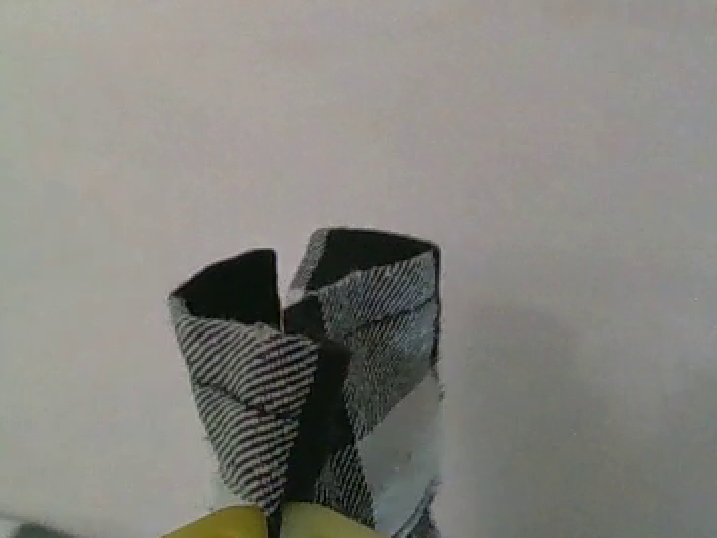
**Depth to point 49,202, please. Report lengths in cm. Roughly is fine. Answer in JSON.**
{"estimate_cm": 31}

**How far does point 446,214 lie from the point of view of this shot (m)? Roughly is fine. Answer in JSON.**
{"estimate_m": 0.25}

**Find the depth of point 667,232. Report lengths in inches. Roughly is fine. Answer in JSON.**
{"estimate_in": 9}

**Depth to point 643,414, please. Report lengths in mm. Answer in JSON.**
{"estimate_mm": 219}

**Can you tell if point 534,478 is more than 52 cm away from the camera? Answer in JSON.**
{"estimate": false}

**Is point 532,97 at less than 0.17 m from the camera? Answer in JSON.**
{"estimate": false}

